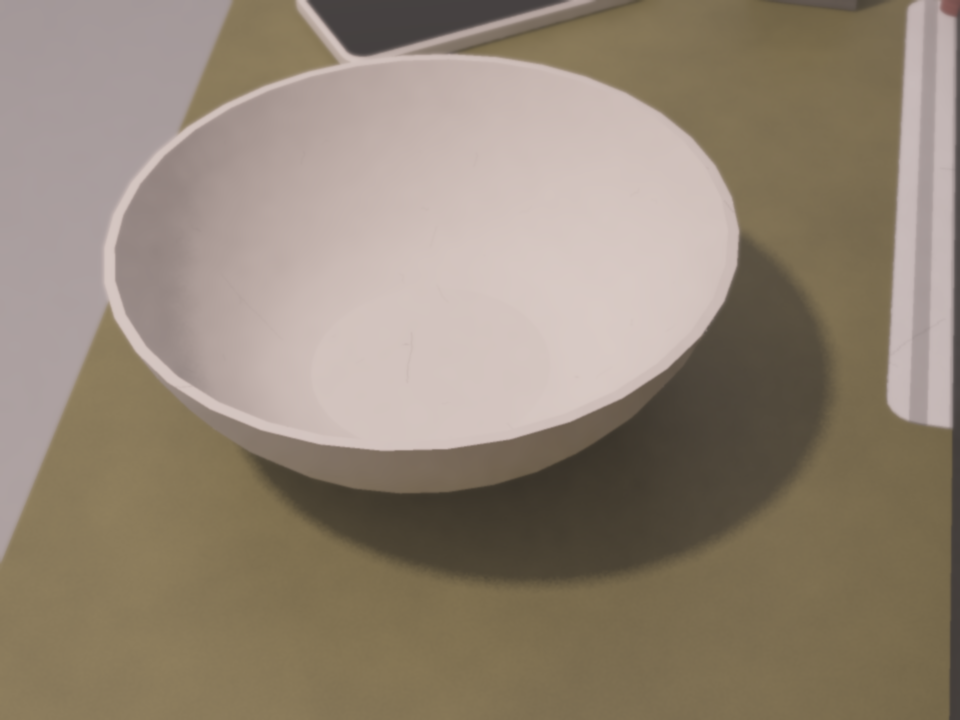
how far past the spot at (841, 504) is the bowl at (422, 267), depth-wise
Report lengths in centimeters.
7.2
how far past the spot at (57, 611) is the spot at (959, 183), depth-wise
Report lengths in centimeters.
11.1
how far past the spot at (421, 486) is the spot at (728, 170), depth-wise
Report lengths in centimeters.
15.4
Is the spot at (169, 718) at less than 20 centimetres from the camera? (Y/N)
N.
The bowl at (422, 267) is how far from the spot at (918, 592), in centimeters?
18.8
What's the as-the-crow-flies distance from the spot at (841, 504) to the spot at (728, 170), in centimeters?
15.9
What's the length of the vector from the spot at (421, 486) to the spot at (169, 718), in centimeters?
8.5
